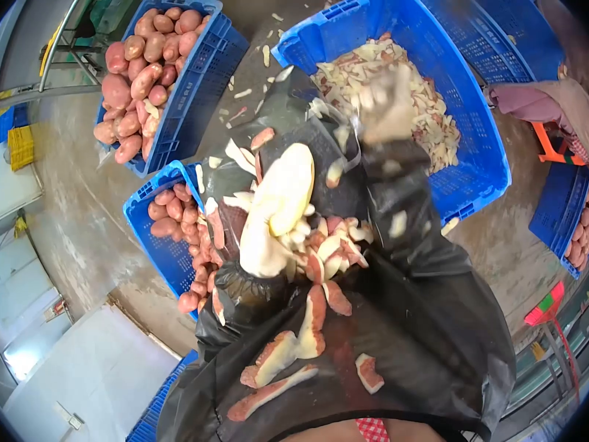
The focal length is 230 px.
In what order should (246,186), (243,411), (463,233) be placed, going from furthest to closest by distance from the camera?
(463,233) → (246,186) → (243,411)

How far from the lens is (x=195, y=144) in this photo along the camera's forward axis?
78.5 cm

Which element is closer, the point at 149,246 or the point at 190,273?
the point at 149,246

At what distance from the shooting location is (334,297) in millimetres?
272

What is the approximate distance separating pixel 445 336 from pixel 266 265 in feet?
0.734

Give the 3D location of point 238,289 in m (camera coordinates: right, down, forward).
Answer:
(-0.070, 0.087, 0.269)

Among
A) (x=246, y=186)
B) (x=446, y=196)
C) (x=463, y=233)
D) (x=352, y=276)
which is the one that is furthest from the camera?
(x=463, y=233)

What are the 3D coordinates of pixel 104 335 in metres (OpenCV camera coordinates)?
(-1.727, 1.067, 1.306)

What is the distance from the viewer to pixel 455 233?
728 mm

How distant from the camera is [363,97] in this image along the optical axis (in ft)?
0.794

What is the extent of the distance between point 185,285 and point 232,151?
65.9 centimetres

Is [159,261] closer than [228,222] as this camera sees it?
No

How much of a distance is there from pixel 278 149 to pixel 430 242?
0.260 metres

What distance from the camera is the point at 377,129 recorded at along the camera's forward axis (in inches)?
10.32

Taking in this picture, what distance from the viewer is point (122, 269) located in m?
1.294

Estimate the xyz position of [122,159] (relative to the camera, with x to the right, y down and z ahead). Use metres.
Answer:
(-0.527, -0.187, 0.525)

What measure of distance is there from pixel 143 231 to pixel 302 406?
0.823 meters

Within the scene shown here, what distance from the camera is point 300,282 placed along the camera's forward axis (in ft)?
1.264

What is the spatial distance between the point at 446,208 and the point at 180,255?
954mm

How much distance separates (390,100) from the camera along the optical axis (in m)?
0.235

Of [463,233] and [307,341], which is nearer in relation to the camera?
[307,341]

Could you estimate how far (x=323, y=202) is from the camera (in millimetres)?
330

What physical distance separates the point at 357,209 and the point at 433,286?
0.162 meters
